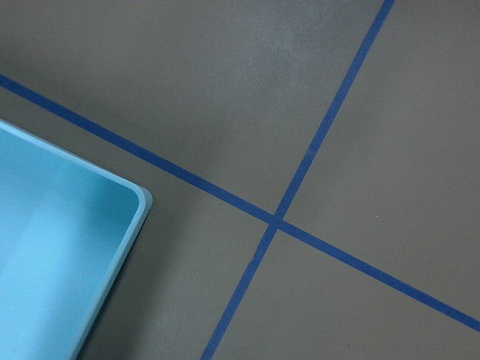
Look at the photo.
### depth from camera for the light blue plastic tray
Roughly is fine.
33 cm

